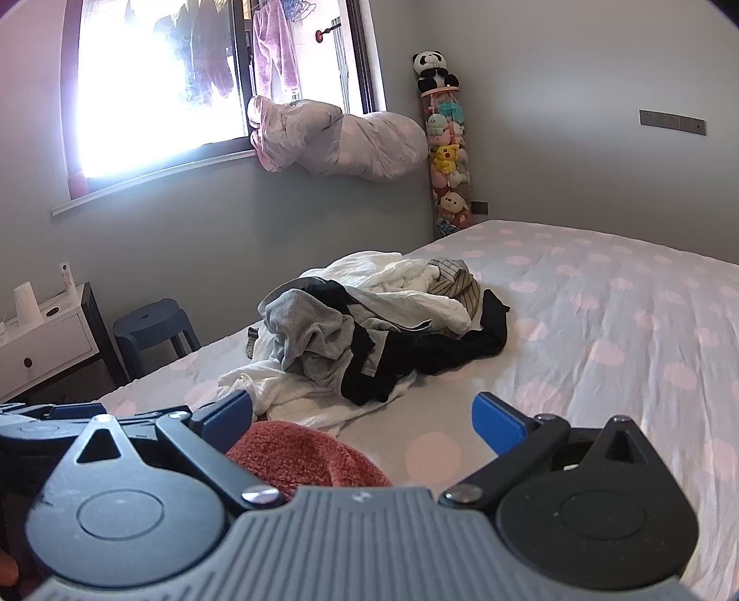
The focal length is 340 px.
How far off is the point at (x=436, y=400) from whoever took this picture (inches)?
The camera is 17.6 inches from the point at (x=436, y=400).
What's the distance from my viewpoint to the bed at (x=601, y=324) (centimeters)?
Depth: 53.0 centimeters.
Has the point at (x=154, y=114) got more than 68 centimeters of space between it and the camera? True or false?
true
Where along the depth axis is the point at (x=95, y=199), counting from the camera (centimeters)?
That's 94.5 centimeters.
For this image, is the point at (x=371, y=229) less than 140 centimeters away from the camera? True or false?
false
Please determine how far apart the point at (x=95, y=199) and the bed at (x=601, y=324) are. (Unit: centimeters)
The distance is about 155.1 centimeters.
